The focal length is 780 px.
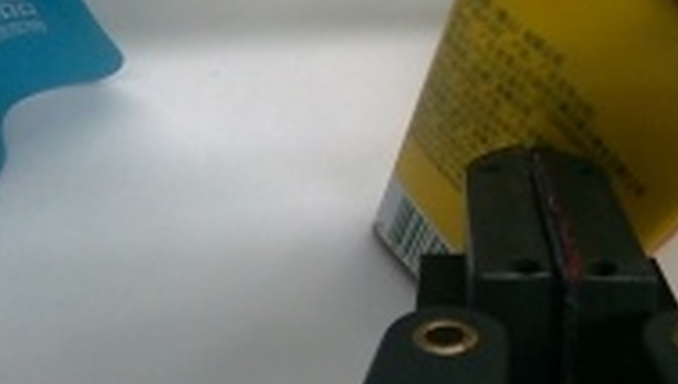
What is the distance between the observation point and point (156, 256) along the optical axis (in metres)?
0.148

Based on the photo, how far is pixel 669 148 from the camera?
0.250 ft

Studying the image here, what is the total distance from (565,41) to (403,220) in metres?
0.061

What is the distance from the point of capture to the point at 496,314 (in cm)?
7.2

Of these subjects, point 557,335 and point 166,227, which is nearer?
point 557,335

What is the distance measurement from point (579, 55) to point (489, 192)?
0.018 metres

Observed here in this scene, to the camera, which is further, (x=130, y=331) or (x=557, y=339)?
(x=130, y=331)

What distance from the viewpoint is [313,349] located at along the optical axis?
0.143 metres

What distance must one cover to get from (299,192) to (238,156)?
0.047 ft

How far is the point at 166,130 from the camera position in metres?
0.161

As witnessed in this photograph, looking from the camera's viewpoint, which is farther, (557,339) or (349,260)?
(349,260)

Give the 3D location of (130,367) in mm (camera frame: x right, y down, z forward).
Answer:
(-34, 30, 139)

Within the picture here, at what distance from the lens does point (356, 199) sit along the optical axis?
15.8 cm

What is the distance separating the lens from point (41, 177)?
0.153 metres

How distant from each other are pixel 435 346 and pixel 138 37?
0.124m

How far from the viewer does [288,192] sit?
0.158m

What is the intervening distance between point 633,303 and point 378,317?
0.082m

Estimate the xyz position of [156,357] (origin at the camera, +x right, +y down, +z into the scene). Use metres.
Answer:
(-0.031, 0.028, 0.140)

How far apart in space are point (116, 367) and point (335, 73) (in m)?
0.075

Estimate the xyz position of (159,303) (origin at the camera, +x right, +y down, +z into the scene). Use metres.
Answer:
(-0.031, 0.020, 0.144)

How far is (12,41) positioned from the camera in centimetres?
14.4
